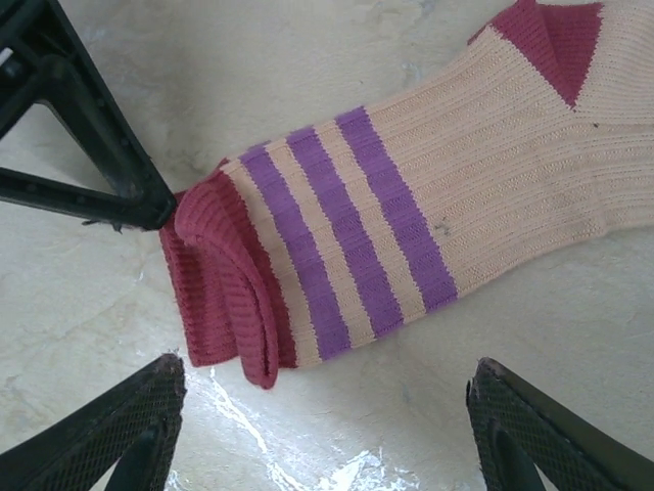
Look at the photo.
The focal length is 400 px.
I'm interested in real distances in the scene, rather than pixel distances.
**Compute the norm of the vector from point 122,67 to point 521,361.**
9.1 in

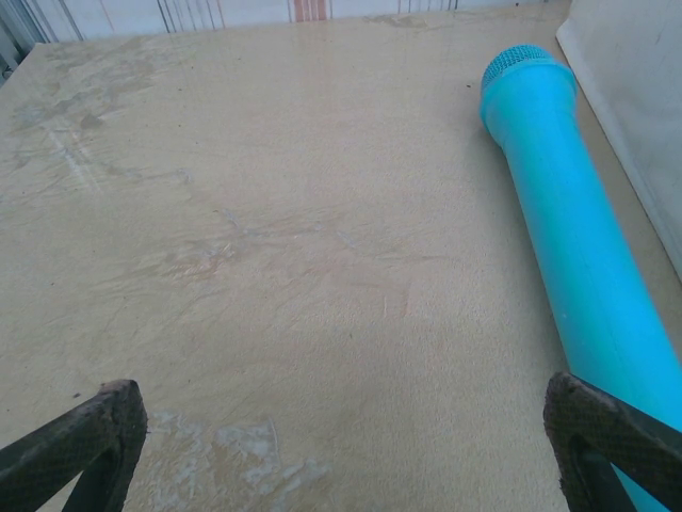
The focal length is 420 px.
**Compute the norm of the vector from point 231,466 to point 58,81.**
13.0 in

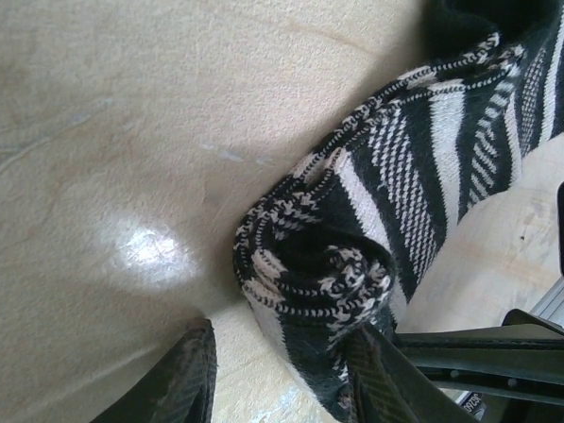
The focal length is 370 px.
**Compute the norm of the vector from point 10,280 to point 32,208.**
0.5 in

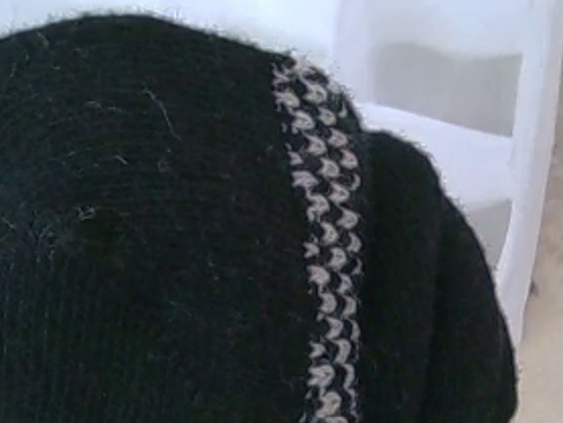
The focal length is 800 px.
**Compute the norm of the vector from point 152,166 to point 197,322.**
0.5 in

